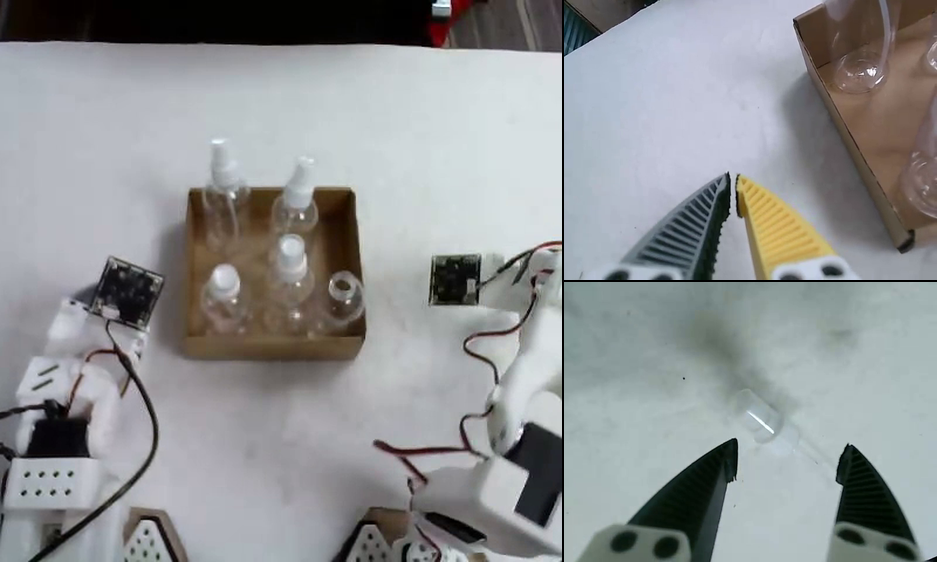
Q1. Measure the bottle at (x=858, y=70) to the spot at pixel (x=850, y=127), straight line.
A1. about 2 in

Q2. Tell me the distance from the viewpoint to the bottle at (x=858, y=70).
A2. about 8 in

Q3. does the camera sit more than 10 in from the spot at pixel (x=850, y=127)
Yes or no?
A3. no

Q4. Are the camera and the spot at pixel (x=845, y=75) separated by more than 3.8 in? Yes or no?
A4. yes

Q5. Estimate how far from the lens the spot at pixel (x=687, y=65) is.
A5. about 11 in

